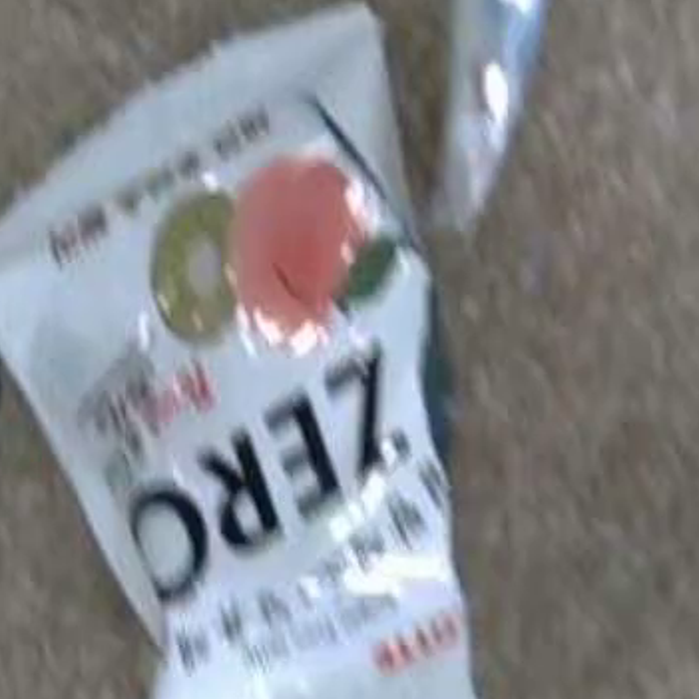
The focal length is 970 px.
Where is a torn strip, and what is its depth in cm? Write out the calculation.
Pixel: (502, 16)
Opposite edges: (451, 6), (546, 16)
Span in pixels = √((546 - 451)² + (16 - 6)²) = 96 px
True span ≈ 1.4 cm
Distance = focal length × true span / span in pixels = 970 × 1.4 / 96 = 14.1 cm
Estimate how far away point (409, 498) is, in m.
0.138
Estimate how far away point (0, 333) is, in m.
0.138
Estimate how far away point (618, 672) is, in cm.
15.4
